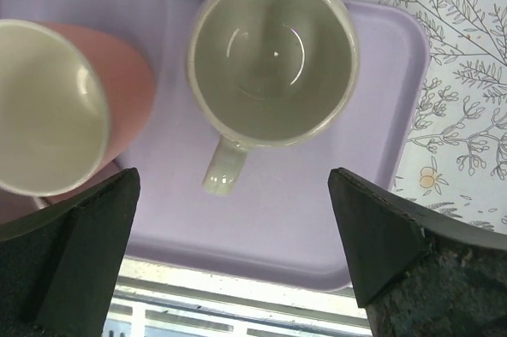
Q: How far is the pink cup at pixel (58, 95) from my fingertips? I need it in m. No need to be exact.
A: 0.14 meters
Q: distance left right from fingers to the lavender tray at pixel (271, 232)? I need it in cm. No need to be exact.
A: right by 3 centimeters
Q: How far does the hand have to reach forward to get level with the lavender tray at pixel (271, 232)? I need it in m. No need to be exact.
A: 0.03 meters
